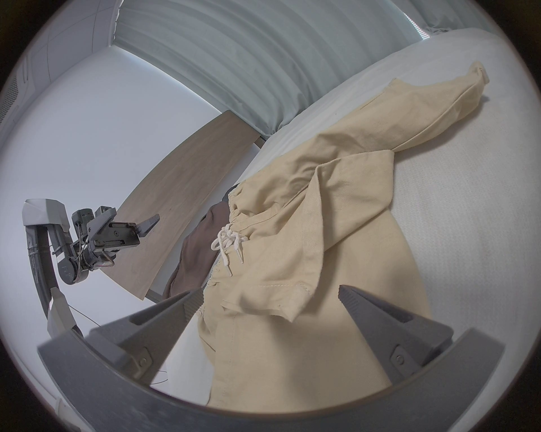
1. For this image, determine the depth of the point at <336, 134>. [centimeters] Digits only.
12.7
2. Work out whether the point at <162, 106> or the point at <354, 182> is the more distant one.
point at <162, 106>
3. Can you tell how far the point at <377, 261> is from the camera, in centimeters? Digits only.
8.2
